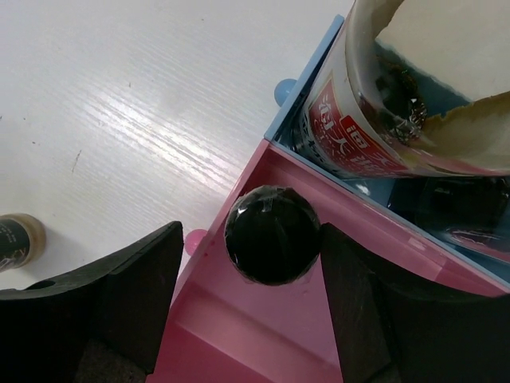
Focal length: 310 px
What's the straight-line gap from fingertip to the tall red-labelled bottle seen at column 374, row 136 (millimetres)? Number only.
81
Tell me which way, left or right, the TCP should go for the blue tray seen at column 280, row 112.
right
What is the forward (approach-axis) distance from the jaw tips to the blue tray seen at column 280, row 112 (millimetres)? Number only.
52
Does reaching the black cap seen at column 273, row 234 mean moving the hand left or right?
right
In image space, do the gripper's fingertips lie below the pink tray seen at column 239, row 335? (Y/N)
N
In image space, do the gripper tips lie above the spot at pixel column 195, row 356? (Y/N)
Y
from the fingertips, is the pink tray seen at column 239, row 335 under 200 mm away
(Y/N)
Y
